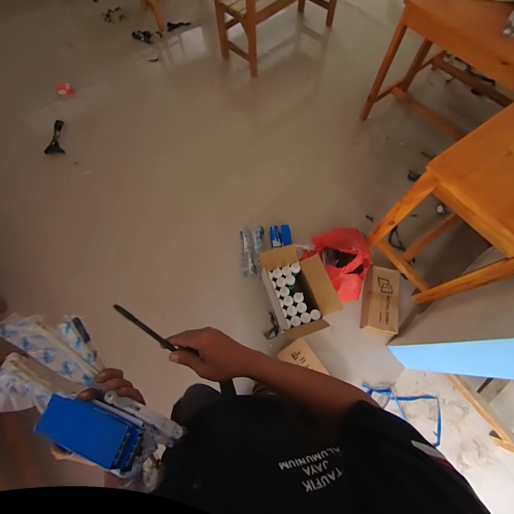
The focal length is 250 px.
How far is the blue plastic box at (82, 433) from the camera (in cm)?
36.5
